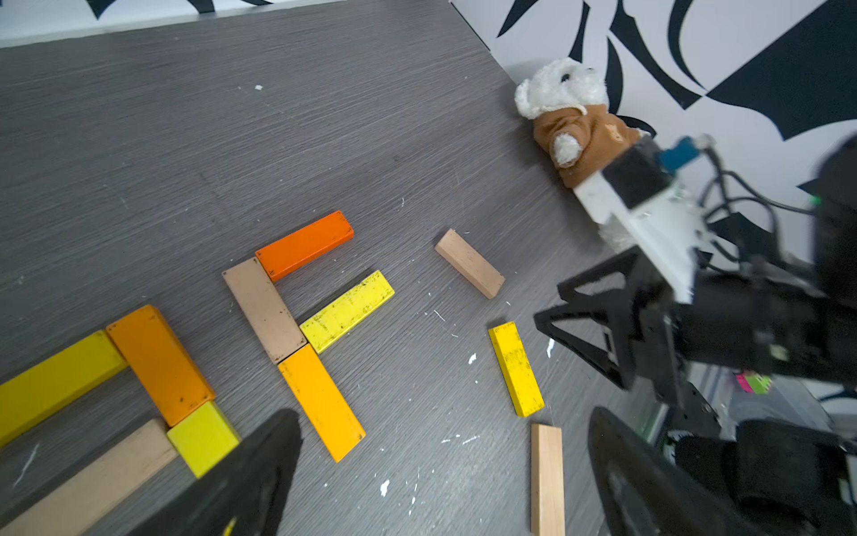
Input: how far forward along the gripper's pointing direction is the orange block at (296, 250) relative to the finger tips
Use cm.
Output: 20.3 centimeters
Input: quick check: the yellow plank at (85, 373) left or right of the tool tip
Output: left
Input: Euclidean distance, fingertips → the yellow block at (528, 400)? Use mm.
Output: 265 millimeters
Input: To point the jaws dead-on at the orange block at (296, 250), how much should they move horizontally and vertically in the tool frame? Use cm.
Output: 13.8 centimeters left, 3.8 centimeters down
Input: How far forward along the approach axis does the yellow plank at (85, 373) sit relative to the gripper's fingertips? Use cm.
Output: 9.2 centimeters
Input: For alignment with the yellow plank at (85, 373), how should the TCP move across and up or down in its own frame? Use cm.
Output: 24.8 centimeters left, 7.5 centimeters down
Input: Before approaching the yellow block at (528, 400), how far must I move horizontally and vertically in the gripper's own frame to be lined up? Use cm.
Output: 9.9 centimeters right, 18.7 centimeters down
